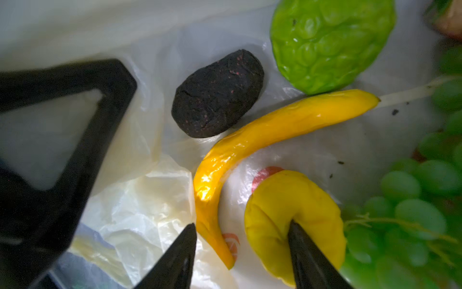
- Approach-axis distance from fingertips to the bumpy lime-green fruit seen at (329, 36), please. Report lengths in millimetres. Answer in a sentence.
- In the pointing direction, the distance still to close between the jaws and the bumpy lime-green fruit seen at (329, 36) is 46 mm.
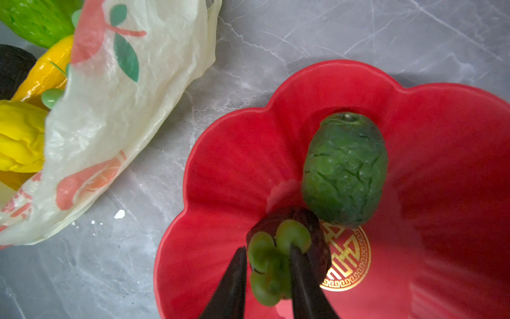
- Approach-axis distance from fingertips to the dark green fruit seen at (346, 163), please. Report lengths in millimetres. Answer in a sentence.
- In the pointing direction, the distance still to close between the jaws and the dark green fruit seen at (346, 163) is 27 mm.
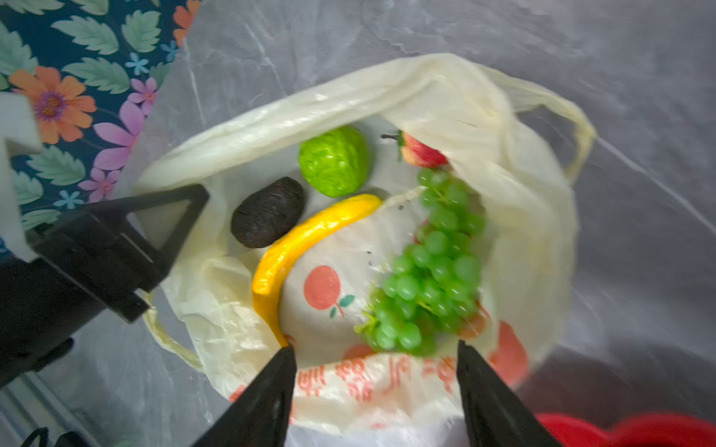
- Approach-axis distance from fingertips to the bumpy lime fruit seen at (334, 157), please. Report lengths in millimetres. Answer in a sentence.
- In the pointing direction, the distance still to close between the jaws and the bumpy lime fruit seen at (334, 157) is 184 mm.
